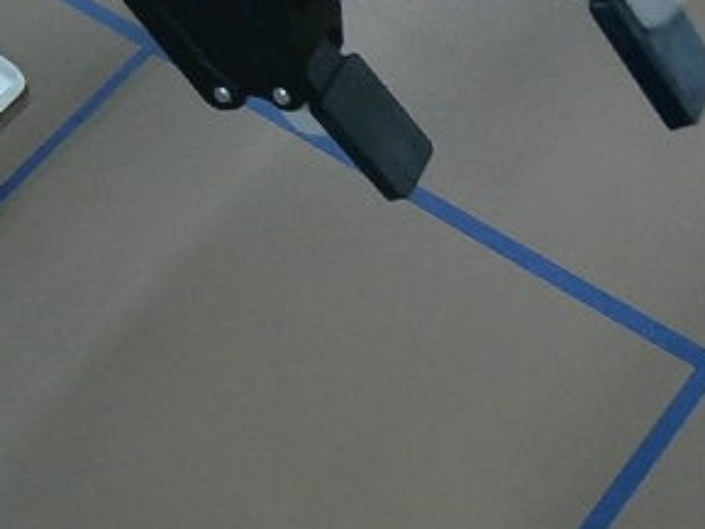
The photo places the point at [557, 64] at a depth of 23 inches.
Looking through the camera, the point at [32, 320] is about 25 inches away.
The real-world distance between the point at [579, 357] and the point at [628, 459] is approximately 2 inches.
